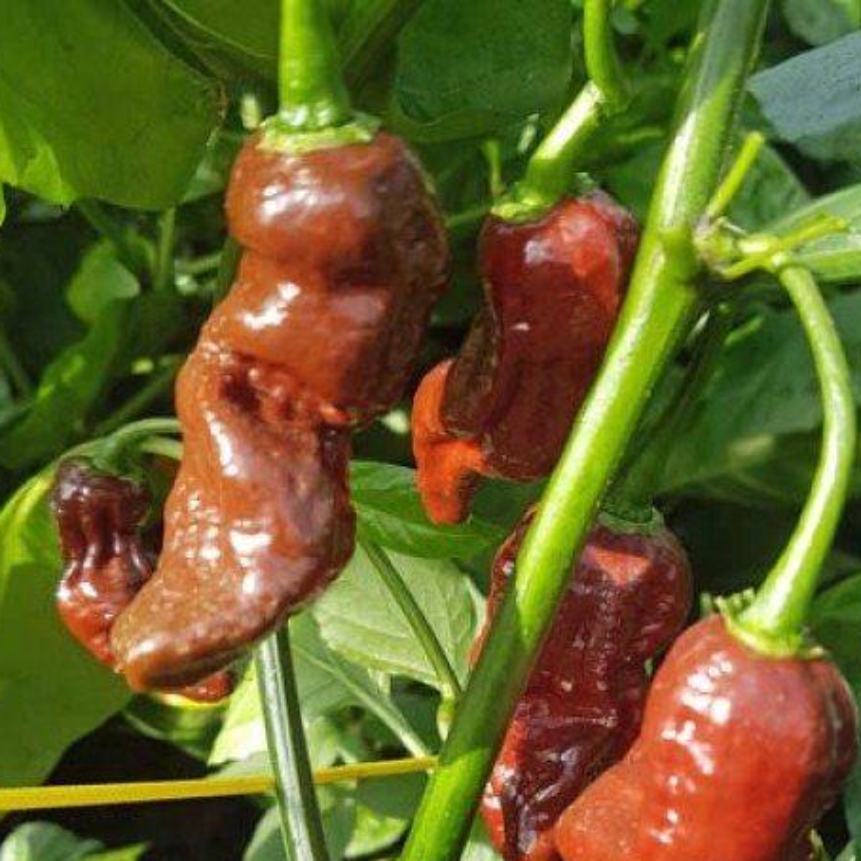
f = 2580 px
**How far off is the spot at pixel [440, 395] from whoever took this picture? (Unit: cm) Return JSON.**
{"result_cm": 37.7}

**What depth does the camera see the pepper stem at [824, 497] at? (Unit: cm) Return JSON.**
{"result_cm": 31.4}

**Is the spot at pixel [480, 463] nearer to the camera than the green calyx at [313, 139], or the other way round? Return JSON.**
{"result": "green calyx at [313, 139]"}

**What's the as-the-crow-flies distance from the pepper stem at [824, 497] to the green calyx at [313, 139]? (Unit: cm) Return JSON.**
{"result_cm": 7.6}

**Could you estimate how far the wrinkled brown pepper at [285, 397] is from the camera? (Unit: cm) Return JSON.**
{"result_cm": 33.0}

